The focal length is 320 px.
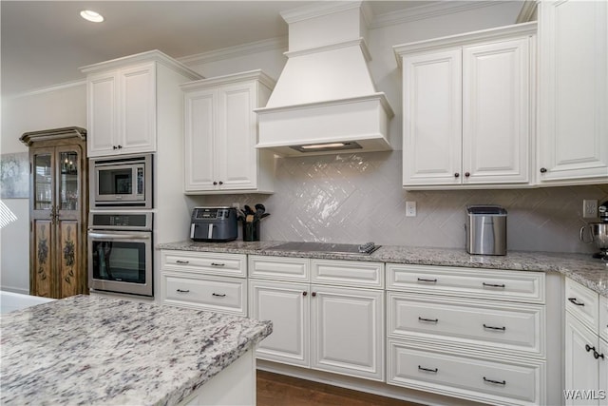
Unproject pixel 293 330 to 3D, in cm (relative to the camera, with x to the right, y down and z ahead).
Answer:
(-8, 90, 224)

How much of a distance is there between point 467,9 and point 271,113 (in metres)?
1.68

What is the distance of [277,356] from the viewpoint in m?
2.29

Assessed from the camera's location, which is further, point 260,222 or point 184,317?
point 260,222

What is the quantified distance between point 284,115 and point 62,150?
2.65m

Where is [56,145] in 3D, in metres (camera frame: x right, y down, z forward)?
(-2.68, -0.62, 3.45)

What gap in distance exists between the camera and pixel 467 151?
210cm

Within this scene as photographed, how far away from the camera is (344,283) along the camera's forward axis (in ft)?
6.93

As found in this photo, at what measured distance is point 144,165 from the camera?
2.70 m

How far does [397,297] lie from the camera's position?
1.99 metres

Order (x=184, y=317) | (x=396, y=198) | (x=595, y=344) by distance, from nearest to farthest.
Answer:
(x=184, y=317), (x=595, y=344), (x=396, y=198)

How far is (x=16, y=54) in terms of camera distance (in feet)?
10.6

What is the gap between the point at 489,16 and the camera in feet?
7.77

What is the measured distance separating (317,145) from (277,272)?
98 cm

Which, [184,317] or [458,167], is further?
[458,167]

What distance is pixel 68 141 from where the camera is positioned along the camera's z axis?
3.37 metres

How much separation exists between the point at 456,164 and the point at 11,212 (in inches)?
221

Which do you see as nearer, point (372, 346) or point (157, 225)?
point (372, 346)

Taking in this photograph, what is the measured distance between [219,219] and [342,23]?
185cm

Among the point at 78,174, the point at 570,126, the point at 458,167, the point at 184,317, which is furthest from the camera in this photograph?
the point at 78,174

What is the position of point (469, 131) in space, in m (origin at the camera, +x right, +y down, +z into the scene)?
(1.09, -0.47, 2.09)

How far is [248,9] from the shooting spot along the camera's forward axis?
8.13ft

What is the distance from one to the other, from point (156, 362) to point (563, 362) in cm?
203
